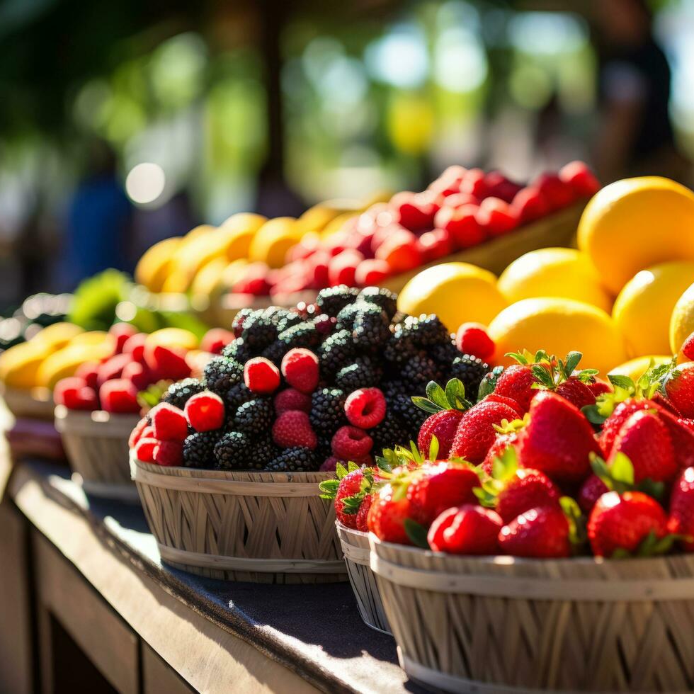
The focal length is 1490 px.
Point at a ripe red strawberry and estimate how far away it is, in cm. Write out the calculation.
Position in the image: (557, 440)
Edges: (538, 392), (573, 484)
Span in pixels = √((573 − 538)² + (484 − 392)²) = 98 px
Actual span ≈ 4.1 cm
Depth = focal length × actual span ÷ span in pixels = 1490 × 4.1 ÷ 98 = 62.3 cm
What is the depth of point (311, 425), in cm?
81.3
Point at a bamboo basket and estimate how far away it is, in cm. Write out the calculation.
Position in the image: (241, 523)
Edges: (141, 498), (338, 547)
Span in pixels = √((338 − 141)² + (547 − 498)²) = 203 px
Actual span ≈ 10.9 cm
Depth = focal length × actual span ÷ span in pixels = 1490 × 10.9 ÷ 203 = 80.0 cm
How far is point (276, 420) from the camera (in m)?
0.818
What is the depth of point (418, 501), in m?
0.633
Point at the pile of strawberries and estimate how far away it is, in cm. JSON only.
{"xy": [593, 478], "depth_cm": 61.5}
